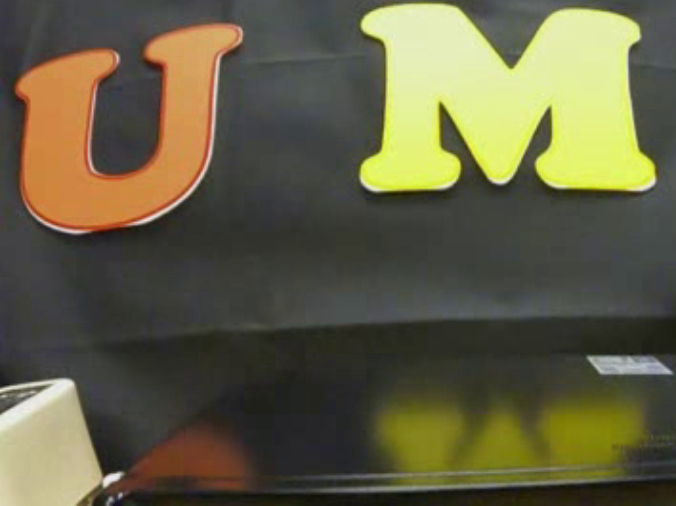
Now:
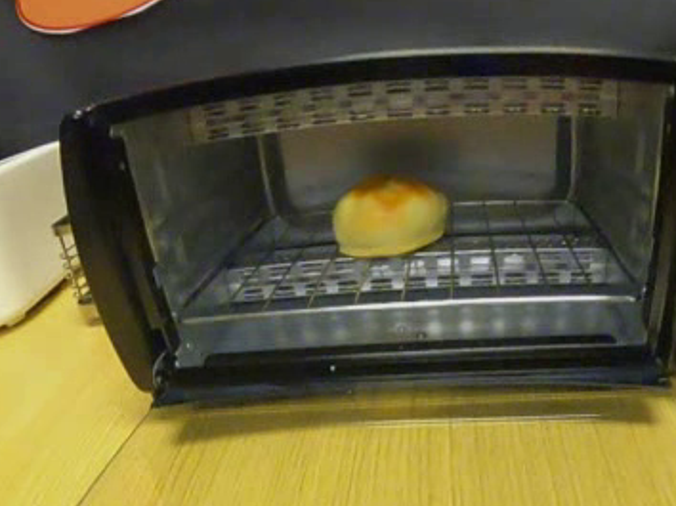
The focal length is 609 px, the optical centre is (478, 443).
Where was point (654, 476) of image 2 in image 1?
out of view
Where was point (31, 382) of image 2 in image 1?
out of view
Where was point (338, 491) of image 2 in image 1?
out of view
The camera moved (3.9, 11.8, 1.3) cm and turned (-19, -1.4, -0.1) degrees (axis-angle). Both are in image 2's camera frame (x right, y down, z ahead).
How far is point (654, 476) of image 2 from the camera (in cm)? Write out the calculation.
Match in image 1: out of view, so can't triangulate
Depth: about 27.0 cm
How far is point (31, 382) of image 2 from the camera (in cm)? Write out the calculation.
Match in image 1: out of view, so can't triangulate
Depth: about 35.3 cm
